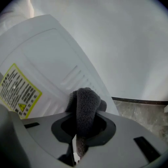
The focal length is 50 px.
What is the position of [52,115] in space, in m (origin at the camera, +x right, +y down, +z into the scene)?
(-0.052, 0.053, 0.068)

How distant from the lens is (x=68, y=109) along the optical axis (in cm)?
9.2

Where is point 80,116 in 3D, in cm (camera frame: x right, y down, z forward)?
(-0.5, 5.2, 7.0)

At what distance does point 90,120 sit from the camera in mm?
67

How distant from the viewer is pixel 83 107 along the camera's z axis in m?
0.072

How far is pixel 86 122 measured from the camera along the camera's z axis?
66 mm

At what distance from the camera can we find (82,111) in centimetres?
7.1

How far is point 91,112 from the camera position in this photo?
7.1cm

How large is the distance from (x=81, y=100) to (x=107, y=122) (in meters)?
0.049

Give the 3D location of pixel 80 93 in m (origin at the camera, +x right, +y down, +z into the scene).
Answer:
(-0.007, 0.016, 0.081)

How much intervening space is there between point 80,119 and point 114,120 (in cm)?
5.1

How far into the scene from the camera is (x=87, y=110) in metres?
0.070

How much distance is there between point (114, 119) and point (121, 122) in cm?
1.2

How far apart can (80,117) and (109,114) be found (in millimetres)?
51

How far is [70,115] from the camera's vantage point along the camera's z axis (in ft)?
0.256

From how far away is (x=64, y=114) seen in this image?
0.078m

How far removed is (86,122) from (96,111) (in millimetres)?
27
